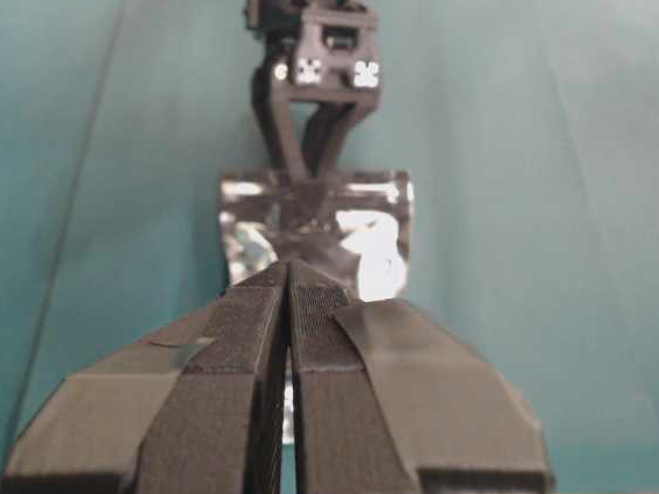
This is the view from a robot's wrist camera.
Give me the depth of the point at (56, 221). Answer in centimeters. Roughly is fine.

about 45 centimeters

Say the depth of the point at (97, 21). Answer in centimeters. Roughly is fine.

about 56 centimeters

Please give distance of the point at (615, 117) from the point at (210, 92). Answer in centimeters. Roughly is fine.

about 29 centimeters

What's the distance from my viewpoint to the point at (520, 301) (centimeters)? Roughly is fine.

about 44 centimeters

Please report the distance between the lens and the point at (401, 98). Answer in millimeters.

about 536 millimeters

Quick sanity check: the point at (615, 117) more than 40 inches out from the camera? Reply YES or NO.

NO

